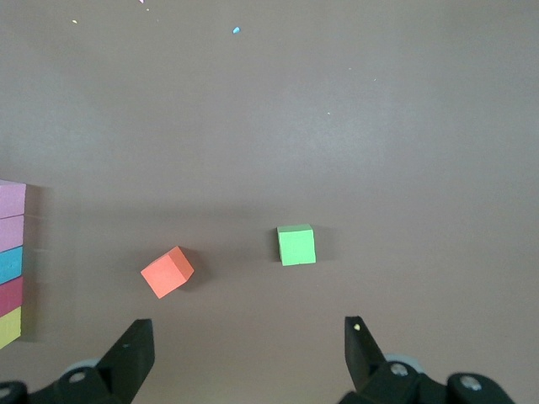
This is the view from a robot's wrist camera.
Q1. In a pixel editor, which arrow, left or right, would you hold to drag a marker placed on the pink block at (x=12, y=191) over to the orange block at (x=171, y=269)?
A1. right

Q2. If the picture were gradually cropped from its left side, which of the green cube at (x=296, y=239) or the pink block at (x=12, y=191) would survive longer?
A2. the green cube

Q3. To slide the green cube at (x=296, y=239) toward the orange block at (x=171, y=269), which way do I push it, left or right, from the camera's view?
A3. left

